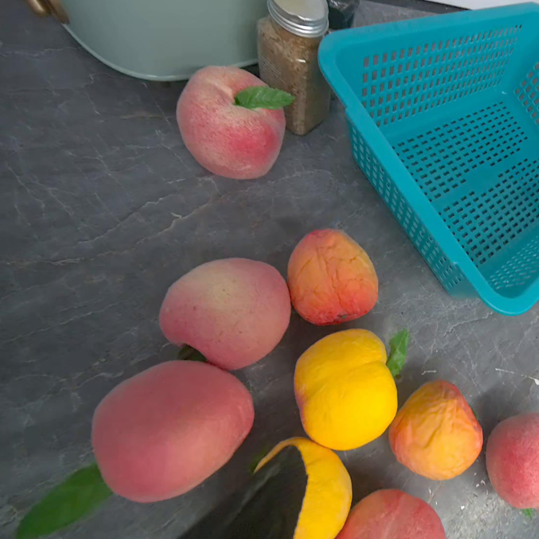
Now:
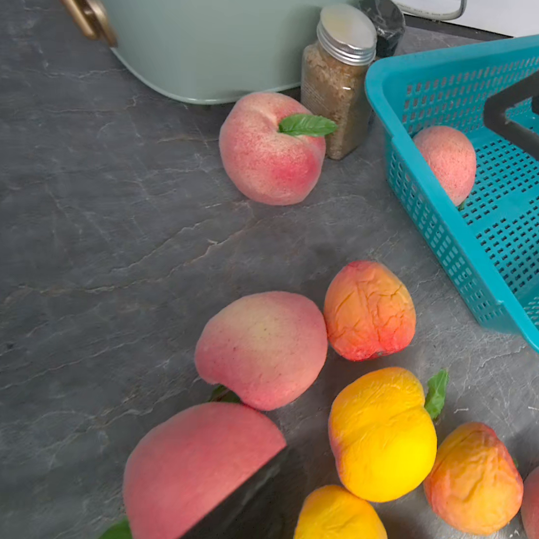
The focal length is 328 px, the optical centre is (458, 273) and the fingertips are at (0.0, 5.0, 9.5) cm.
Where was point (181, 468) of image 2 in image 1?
[146, 417]
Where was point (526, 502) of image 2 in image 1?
[488, 451]
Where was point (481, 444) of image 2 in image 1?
[441, 397]
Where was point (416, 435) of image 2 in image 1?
[374, 386]
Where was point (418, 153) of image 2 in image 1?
[373, 123]
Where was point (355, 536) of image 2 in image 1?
[315, 476]
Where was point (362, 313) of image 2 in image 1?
[321, 276]
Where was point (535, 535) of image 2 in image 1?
[497, 481]
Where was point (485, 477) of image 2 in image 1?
[443, 425]
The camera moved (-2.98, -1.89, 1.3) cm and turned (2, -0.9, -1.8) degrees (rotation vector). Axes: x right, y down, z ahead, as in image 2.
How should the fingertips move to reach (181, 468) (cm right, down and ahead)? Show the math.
Same point in image 1: (146, 417)
Lens distortion: small
Corrected for the turn = (146, 417) rotated by (-2, 0.9, 1.8) degrees = (146, 419)
Disparity in y = 419 − 468 = -49 px
Pixels from centre = 419 − 273 = 146 px
Depth = (focal length × move down − pixels from centre × move ahead) ÷ disparity = (328 × (-1.89) − 146 × 1.3) ÷ (-49) = (-619.92 − 189.8) ÷ (-49) = -809.72 ÷ (-49) = 16.5 cm
Right of the camera ≈ -14.0 cm
Down from the camera ≈ 9.2 cm
From the fingertips = (right, down, depth) − fingertips = (-14.0, 9.2, 16.5) − (0.0, 5.0, 9.5) = (-14.0, 4.2, 7.0) cm
Between the fingers? no
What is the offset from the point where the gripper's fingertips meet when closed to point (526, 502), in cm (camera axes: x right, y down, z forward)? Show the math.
Same point in image 1: (488, 451)
Lens distortion: small
Corrected for the turn = (488, 451) rotated by (-2, 0.9, 1.8) degrees = (488, 467)
Disparity in x = 488 − 526 = -38 px
Pixels from centre = 488 − 458 = 30 px
Depth = (focal length × move right − pixels from centre × move ahead) ÷ disparity = (328 × (-2.98) − 30 × 1.3) ÷ (-38) = (-977.44 − 39) ÷ (-38) = -1016.44 ÷ (-38) = 26.7 cm
Right of the camera ≈ 5.6 cm
Down from the camera ≈ 17.5 cm
From the fingertips = (right, down, depth) − fingertips = (5.6, 17.5, 26.7) − (0.0, 5.0, 9.5) = (5.6, 12.5, 17.2) cm
Between the fingers? no
